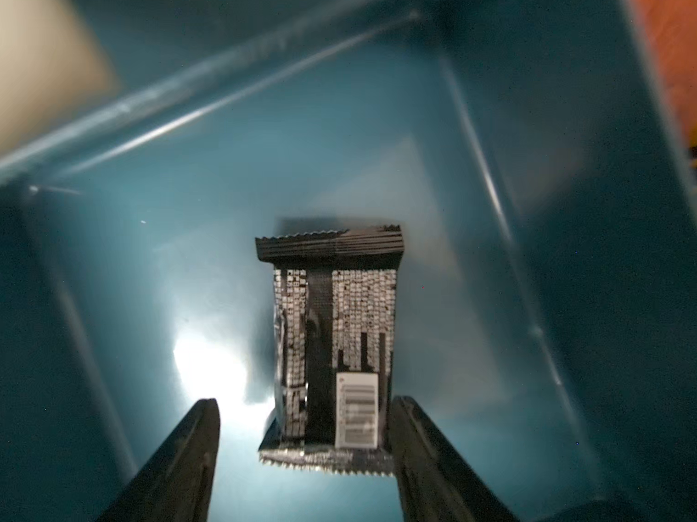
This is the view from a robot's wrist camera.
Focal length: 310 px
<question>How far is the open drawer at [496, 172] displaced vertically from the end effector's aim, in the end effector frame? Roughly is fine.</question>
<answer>6cm up in the tool frame.</answer>
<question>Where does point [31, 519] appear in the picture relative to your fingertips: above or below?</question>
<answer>In the picture, point [31, 519] is below the fingertips.</answer>
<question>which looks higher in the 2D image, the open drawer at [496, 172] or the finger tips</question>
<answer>The open drawer at [496, 172] is higher in the 2D image.</answer>
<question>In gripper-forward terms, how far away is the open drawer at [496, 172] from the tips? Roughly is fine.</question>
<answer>Roughly 5cm ahead of the tips.</answer>
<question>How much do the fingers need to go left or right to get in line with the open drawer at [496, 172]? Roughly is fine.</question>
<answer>Roughly 7cm to the right.</answer>
